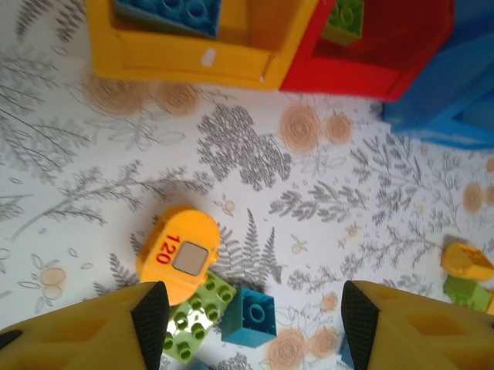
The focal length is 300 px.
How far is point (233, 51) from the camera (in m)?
0.18
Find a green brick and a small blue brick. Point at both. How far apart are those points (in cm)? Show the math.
Green brick: pixel (197, 316), depth ≈ 21.6 cm
Small blue brick: pixel (248, 314), depth ≈ 22.2 cm
Offset across the image ≈ 3.7 cm
Depth offset = 22.2 − 21.6 = 0.6 cm
Distance = √(offset across the image² + depth offset²) = √(3.7² + 0.6²) = 3.7 cm
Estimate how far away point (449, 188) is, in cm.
34.6
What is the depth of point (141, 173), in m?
0.21
